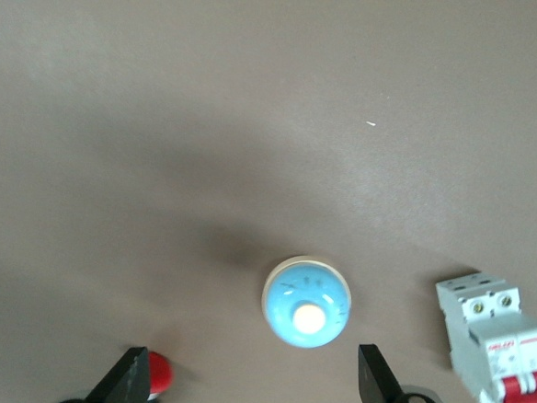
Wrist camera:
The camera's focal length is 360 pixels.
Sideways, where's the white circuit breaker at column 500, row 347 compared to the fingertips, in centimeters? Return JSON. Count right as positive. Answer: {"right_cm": 14.2}
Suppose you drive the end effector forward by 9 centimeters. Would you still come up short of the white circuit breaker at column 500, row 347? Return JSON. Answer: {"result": false}
